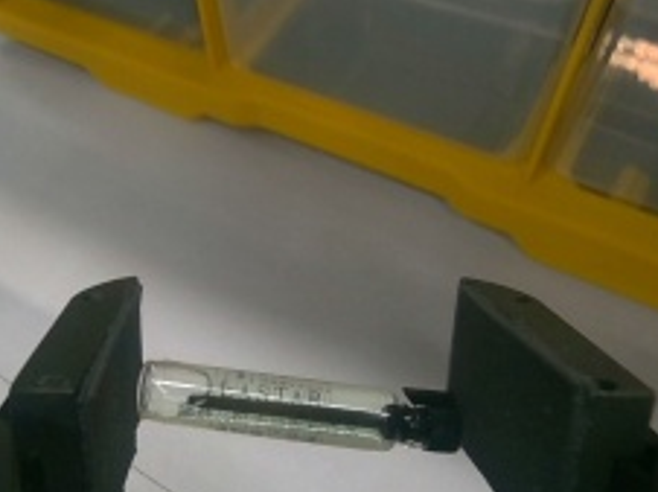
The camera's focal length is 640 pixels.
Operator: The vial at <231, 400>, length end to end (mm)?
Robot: 34 mm
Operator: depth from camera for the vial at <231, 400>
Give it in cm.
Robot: 9 cm
